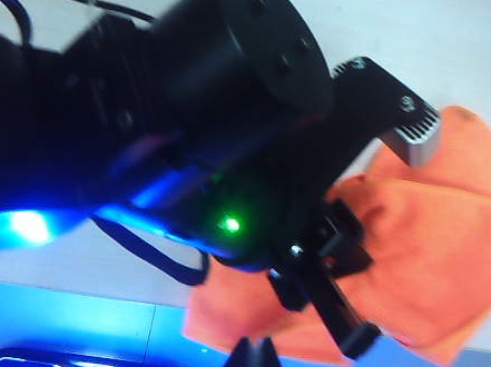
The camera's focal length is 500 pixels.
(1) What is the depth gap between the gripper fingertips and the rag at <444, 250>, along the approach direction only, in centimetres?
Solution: 17.1 centimetres
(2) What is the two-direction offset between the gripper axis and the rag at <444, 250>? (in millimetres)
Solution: right 93 millimetres; down 134 millimetres
